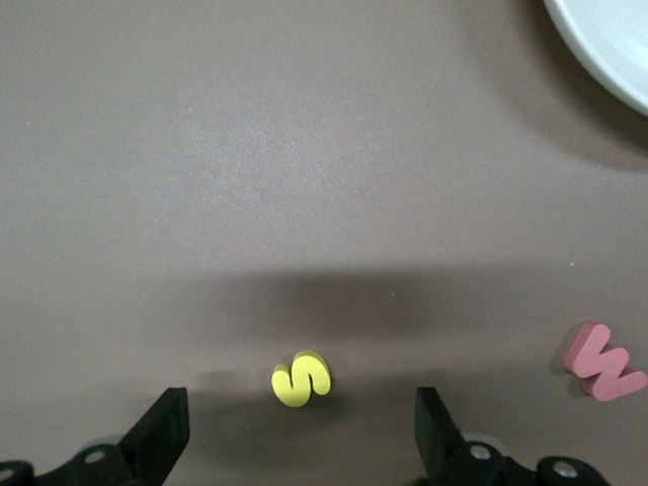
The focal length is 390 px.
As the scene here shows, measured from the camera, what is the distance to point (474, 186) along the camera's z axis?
175 millimetres

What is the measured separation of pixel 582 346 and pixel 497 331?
0.04 m

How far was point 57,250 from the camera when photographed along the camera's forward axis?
173 mm

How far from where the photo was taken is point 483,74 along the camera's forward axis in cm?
17.3

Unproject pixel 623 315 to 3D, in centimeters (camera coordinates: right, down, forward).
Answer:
(13.6, 3.1, 17.9)

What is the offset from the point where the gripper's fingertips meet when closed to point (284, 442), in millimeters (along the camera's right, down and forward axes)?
(-9, 27, 15)

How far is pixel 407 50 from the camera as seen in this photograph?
0.17m

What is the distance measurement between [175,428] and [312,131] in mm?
129

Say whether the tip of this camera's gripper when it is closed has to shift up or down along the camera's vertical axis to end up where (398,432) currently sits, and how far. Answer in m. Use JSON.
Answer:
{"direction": "down", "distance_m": 0.023}

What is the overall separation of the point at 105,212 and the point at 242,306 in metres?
0.07

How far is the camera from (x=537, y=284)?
0.18m

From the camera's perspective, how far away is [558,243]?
0.581ft

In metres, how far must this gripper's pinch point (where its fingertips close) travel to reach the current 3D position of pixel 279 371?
0.01

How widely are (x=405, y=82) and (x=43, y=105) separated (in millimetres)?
159

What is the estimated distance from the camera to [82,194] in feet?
0.56

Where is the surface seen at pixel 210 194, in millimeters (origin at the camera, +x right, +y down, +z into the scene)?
(-52, -23, 173)

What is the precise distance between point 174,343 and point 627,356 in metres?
0.20

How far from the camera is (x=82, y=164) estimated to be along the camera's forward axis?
0.17 m

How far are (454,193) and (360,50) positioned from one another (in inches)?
2.97

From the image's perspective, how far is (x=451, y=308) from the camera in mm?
177

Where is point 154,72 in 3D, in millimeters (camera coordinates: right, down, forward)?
(-75, -76, 170)

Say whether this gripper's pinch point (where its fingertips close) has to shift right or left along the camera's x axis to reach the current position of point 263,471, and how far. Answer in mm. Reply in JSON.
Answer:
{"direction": "left", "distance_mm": 19}
